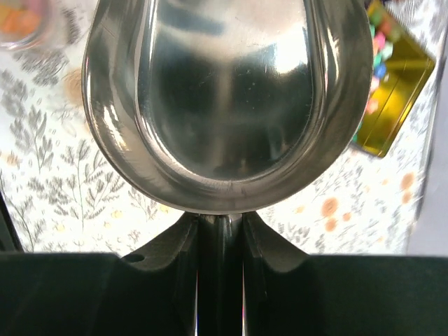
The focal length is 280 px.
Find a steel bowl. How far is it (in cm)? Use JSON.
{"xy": [221, 103], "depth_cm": 12.5}
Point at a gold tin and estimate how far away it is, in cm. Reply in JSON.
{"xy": [409, 66], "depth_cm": 44.0}
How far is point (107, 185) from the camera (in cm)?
34.6
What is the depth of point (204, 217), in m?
0.11
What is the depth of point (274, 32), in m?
0.12
